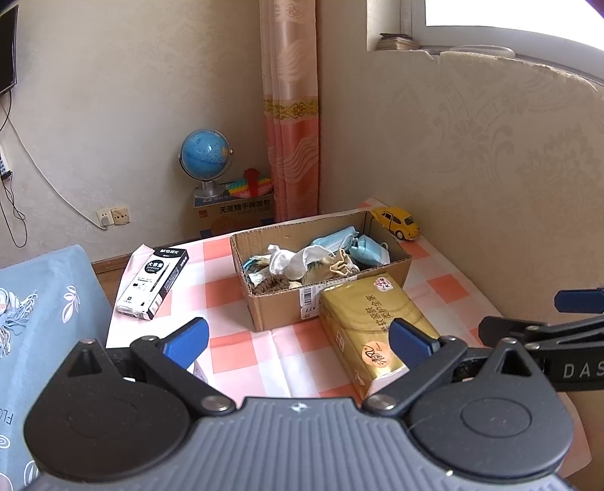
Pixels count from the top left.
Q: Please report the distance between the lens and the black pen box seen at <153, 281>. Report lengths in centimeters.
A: ~40 cm
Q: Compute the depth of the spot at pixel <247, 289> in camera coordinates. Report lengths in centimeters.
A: ~31 cm
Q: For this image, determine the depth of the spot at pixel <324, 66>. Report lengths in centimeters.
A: ~73 cm
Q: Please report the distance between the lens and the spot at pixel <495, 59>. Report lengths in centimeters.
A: ~25 cm
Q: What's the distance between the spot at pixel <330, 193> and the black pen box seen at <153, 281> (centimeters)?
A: ~68 cm
